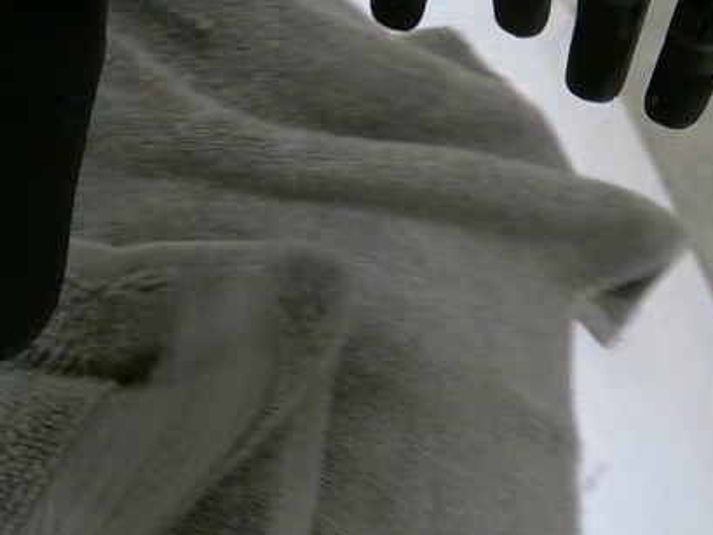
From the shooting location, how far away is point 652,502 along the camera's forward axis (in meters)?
0.367

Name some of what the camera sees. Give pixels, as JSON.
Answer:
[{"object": "rumpled towel", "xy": [321, 396]}]

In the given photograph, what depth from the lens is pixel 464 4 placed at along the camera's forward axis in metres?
0.595

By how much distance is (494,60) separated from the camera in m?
0.583

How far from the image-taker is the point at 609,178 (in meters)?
0.611

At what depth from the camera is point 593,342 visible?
1.382ft

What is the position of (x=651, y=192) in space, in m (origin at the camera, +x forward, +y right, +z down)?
(0.672, 0.293, -0.074)

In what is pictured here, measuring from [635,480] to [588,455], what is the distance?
0.135ft

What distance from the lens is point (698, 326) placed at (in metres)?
0.561

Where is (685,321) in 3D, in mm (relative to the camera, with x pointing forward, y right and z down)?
(549, 270, 44)

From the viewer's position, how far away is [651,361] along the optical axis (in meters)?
0.463

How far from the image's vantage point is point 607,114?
721mm

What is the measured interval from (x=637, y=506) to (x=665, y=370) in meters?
0.147
